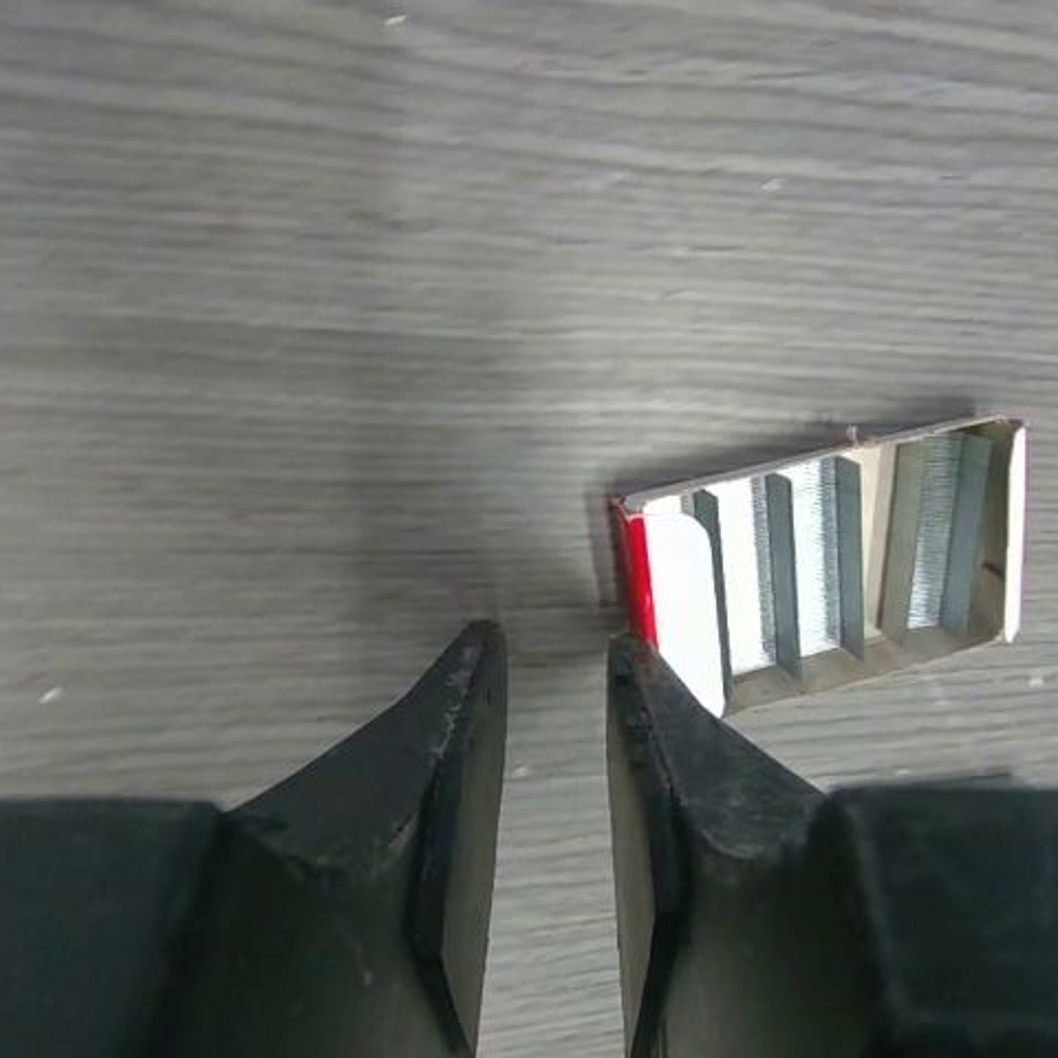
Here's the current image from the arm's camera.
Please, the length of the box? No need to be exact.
7 cm.
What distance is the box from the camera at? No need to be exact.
16 cm.
